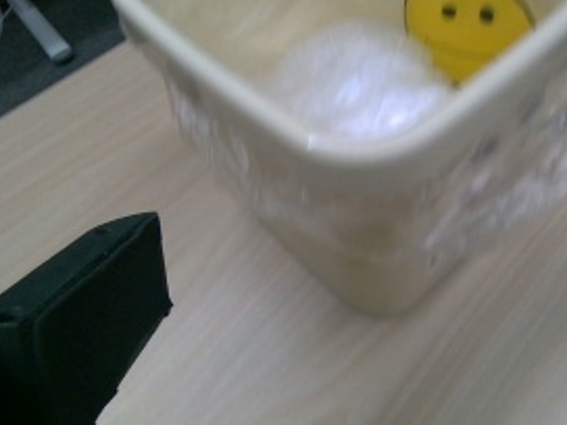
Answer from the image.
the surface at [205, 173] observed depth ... 12.6 inches
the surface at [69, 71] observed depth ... 59.5 inches
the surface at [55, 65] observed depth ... 60.9 inches
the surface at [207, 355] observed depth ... 9.9 inches
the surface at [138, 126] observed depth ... 14.3 inches
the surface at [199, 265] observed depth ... 11.1 inches
